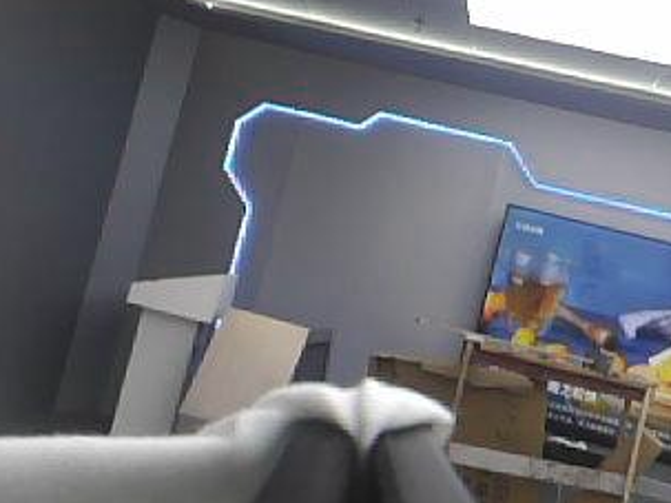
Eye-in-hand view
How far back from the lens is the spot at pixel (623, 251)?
524.5 cm
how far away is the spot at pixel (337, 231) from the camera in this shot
558.6 cm
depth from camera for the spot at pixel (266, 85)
575.2 cm
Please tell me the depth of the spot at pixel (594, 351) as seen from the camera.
522.1 cm
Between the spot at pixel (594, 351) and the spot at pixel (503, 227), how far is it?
73.4 cm
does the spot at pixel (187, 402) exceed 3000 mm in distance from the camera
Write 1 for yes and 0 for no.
1
